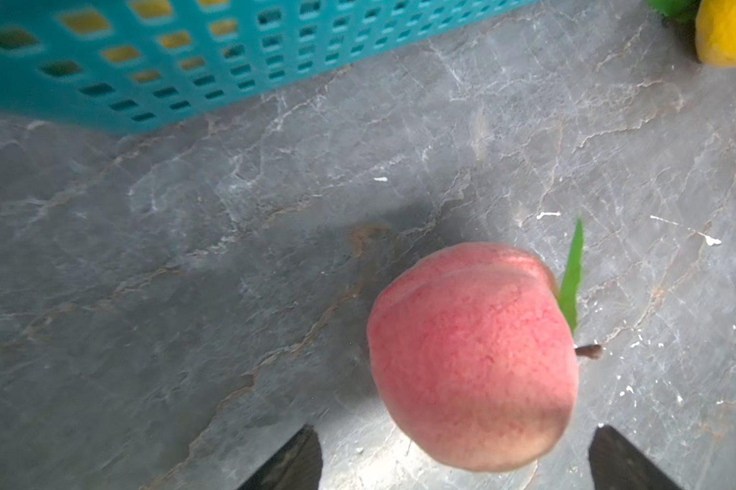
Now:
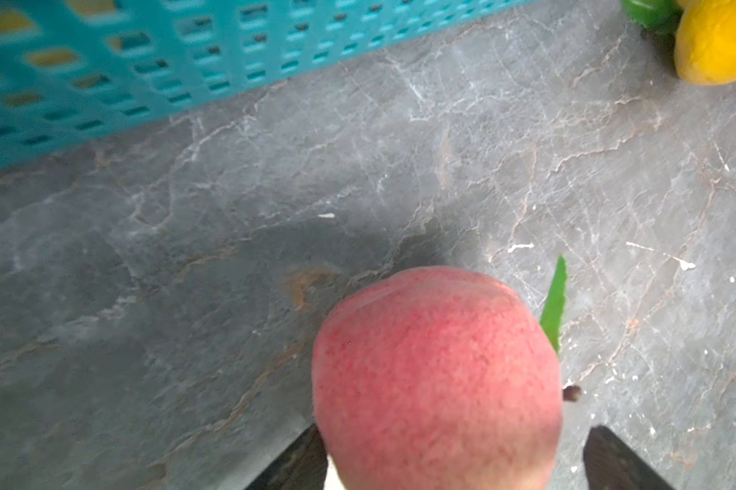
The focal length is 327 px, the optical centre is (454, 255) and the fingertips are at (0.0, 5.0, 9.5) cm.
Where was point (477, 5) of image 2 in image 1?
[492, 1]
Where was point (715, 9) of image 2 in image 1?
out of view
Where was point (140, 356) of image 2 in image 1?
[237, 285]
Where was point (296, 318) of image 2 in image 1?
[356, 263]
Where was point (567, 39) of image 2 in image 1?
[591, 28]
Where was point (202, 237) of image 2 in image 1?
[284, 192]
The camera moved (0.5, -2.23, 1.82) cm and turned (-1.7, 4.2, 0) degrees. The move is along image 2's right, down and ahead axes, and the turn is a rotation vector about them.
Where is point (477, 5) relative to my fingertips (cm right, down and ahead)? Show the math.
Same point in image 1: (492, 1)
Lens distortion: small, but non-square pixels can throw off triangulation
Depth ≈ 13.2 cm
Right of the camera ≈ 1.0 cm
Down from the camera ≈ -9.5 cm
Offset = (right, down, depth) - fingertips = (1.0, -9.5, 13.2) - (0.0, 5.0, 9.5) = (1.0, -14.5, 3.7) cm
Would closing now pinch that exact spot? no
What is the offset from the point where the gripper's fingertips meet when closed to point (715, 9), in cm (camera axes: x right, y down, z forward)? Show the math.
Same point in image 1: out of view, so can't triangulate
Depth ≈ 16.6 cm
Right of the camera ≈ 13.3 cm
Down from the camera ≈ -11.7 cm
Offset = (right, down, depth) - fingertips = (13.3, -11.7, 16.6) - (0.0, 5.0, 9.5) = (13.3, -16.7, 7.1) cm
Would closing now pinch that exact spot? no
